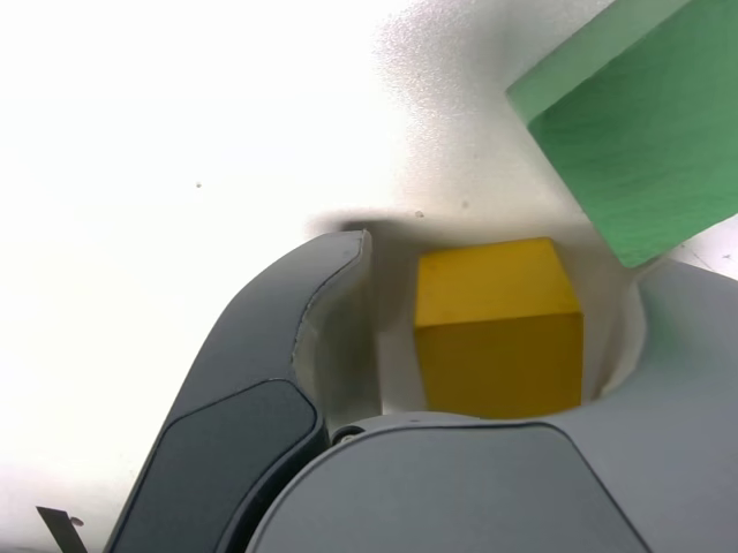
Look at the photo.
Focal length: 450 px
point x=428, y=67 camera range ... 0.12 meters
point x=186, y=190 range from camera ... 0.15 meters
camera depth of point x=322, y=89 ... 0.12 meters
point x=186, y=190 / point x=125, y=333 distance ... 0.08 meters
